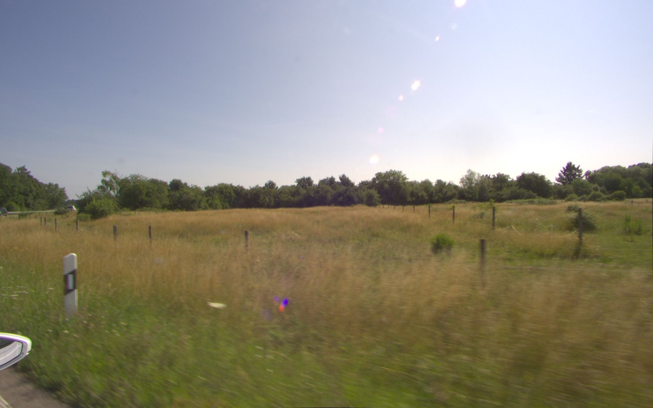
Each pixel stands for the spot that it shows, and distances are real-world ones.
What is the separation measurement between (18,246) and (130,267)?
9.26 metres

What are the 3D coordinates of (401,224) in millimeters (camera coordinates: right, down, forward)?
(5906, 1123, 26417)

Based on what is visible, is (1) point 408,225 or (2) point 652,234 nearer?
(2) point 652,234

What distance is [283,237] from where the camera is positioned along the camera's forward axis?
2262 centimetres

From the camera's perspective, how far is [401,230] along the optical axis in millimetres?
25924

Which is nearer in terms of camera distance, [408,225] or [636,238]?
[636,238]

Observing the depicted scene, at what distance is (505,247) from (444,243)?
3.28 metres

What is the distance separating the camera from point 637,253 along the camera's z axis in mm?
12786

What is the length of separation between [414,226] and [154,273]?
2109 cm

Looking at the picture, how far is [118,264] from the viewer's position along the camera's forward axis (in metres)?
7.08

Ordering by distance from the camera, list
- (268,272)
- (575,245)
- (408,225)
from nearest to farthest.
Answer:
(268,272)
(575,245)
(408,225)

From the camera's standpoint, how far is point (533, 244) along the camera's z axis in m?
13.9

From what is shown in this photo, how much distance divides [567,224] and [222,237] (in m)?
22.6

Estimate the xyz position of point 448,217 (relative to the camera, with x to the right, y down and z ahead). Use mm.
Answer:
(12244, 671, 33753)

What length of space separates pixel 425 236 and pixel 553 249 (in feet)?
30.1

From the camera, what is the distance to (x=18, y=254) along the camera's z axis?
40.8ft

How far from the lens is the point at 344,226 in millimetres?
28186

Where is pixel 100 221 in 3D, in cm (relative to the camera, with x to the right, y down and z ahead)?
(-2811, 138, 4150)

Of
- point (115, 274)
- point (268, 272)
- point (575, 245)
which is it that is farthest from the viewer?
point (575, 245)

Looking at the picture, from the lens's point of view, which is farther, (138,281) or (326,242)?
(326,242)

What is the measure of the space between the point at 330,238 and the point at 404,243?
4.95 meters

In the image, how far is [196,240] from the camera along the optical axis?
857 inches

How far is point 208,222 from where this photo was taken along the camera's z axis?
28.7m
